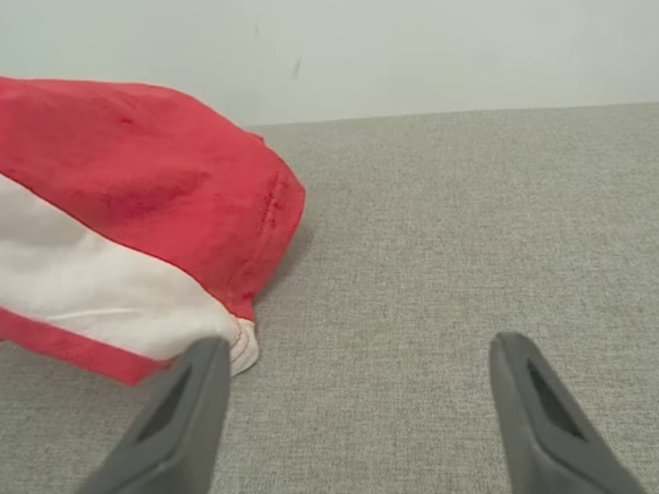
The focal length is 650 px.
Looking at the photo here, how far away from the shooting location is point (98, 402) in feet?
0.81

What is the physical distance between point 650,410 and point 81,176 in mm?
208

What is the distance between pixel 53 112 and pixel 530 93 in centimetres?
49.6

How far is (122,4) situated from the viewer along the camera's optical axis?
2.141 ft

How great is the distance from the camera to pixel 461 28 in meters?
0.61

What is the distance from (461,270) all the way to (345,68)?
0.41m

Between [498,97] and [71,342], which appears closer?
[71,342]

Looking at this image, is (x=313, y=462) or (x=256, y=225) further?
(x=256, y=225)

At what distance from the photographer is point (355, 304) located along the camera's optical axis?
0.27m

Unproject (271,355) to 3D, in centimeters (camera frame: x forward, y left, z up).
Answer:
(25.2, 2.3, -4.3)

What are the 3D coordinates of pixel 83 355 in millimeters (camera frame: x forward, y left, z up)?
(210, 79, -35)

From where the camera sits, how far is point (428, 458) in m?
0.20

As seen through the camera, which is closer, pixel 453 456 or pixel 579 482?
pixel 579 482

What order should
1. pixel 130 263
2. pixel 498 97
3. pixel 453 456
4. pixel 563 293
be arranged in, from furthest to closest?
pixel 498 97
pixel 563 293
pixel 130 263
pixel 453 456

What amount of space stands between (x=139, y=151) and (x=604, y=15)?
1.602ft

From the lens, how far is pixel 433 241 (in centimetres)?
30.3

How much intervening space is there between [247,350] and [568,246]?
5.94 inches

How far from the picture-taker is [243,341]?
0.24m

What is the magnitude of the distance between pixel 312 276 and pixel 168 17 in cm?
44.8

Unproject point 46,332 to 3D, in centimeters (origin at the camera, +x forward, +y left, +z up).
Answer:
(20.8, 8.8, -2.7)

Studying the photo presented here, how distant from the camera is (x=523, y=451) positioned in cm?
8.4

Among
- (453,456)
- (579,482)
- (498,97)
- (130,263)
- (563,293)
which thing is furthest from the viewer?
(498,97)

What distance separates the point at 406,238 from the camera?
30.8cm
